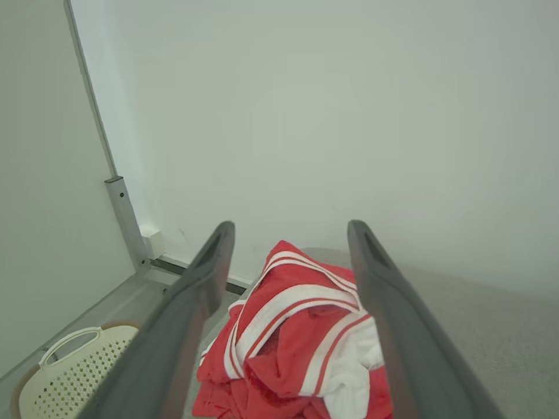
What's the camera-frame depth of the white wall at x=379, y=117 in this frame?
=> 0.488 meters
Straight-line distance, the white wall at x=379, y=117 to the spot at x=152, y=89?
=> 0.531 meters
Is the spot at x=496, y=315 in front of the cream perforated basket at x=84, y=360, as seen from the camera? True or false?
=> true
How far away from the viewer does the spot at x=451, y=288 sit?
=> 0.375 meters
